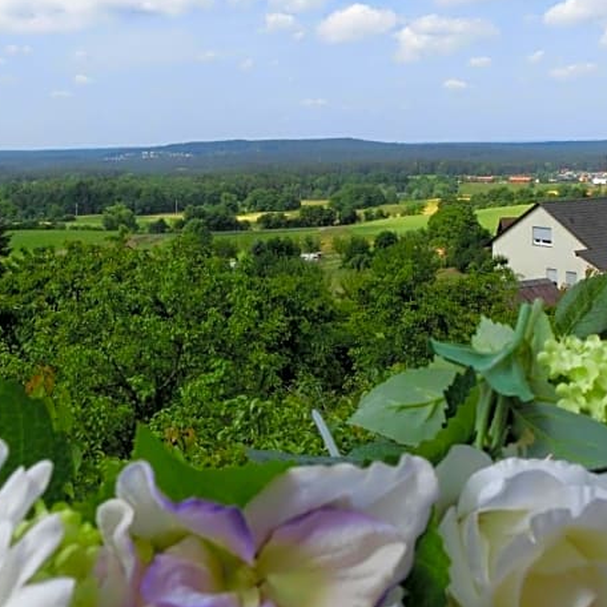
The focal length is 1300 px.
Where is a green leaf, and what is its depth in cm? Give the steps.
Pixel: (204, 477)
Endpoints: (133, 457), (265, 486)
Apparent span = √((265 − 133)² + (486 − 457)²) = 135 px
Real span ≈ 4.7 cm
Distance = focal length × real span ÷ apparent span = 1300 × 4.7 ÷ 135 = 45.3 cm
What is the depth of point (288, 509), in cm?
44.5
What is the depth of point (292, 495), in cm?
44.6
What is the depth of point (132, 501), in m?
0.45
